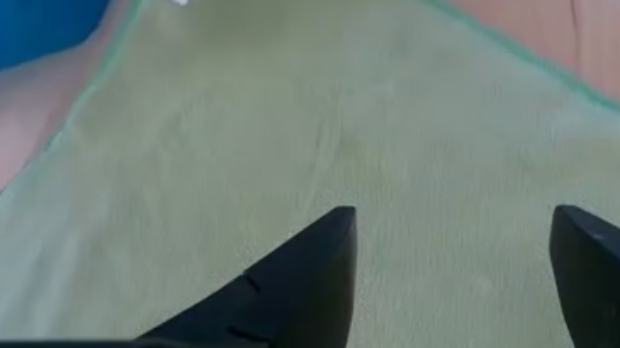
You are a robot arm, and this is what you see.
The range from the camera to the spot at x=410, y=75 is 25 cm.
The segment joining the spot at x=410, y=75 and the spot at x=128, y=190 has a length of 17 cm.
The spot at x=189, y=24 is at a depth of 37 cm.
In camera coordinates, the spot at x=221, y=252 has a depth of 25 cm.
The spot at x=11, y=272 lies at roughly 34 cm from the camera.
